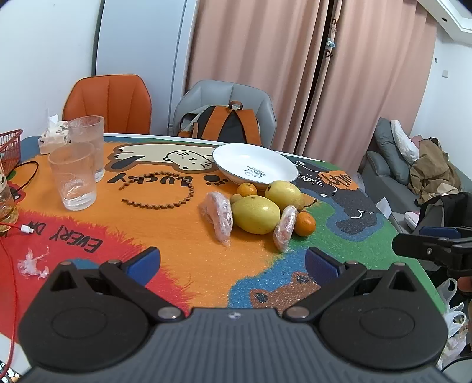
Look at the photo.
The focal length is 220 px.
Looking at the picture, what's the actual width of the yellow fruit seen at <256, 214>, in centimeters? Around 7.6 cm, I'd say.
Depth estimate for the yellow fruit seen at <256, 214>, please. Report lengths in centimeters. I'd estimate 34.1 cm.
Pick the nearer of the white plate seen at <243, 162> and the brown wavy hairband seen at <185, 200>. Closer: the brown wavy hairband
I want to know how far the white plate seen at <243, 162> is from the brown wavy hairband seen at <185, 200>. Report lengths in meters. approx 0.220 m
